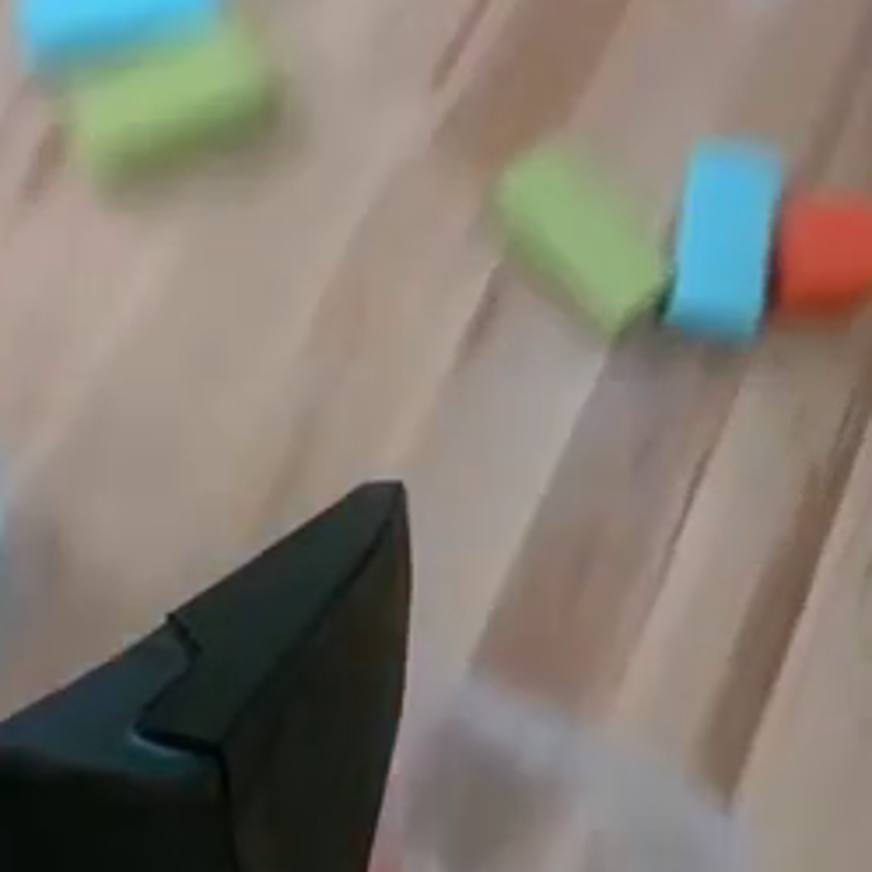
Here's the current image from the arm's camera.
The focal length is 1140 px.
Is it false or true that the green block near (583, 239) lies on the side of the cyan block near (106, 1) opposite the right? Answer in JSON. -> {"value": "false"}
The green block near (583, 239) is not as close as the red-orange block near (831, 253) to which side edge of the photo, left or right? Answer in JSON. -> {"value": "right"}
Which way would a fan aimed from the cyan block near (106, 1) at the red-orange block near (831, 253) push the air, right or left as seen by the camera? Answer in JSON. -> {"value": "right"}
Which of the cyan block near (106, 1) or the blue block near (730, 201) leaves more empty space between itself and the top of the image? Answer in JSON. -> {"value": "the blue block"}
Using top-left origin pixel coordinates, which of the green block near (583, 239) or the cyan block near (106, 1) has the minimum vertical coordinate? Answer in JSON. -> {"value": "the cyan block"}
